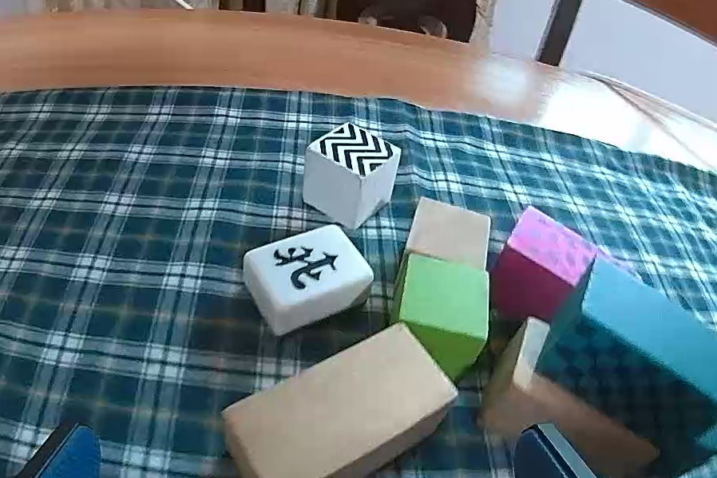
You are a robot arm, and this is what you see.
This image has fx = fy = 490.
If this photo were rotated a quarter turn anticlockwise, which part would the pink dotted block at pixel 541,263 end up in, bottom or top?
top
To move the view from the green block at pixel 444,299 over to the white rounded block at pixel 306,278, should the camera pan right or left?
left
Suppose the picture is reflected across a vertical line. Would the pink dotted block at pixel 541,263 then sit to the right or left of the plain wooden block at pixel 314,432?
left
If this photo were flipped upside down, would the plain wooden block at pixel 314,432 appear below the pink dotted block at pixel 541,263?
no
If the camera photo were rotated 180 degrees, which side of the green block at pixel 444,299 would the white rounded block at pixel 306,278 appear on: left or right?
right
